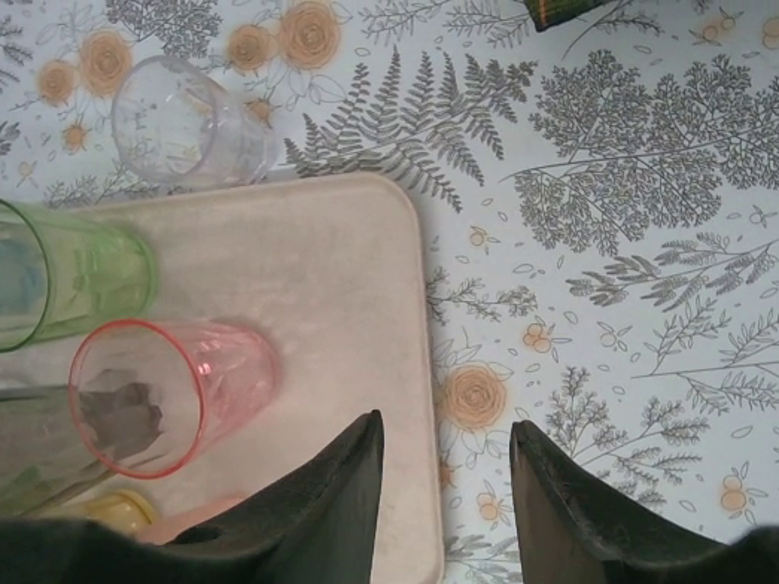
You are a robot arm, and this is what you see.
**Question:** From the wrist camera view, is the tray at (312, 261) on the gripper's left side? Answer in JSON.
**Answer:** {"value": true}

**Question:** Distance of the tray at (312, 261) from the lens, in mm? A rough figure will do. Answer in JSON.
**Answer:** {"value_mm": 362}

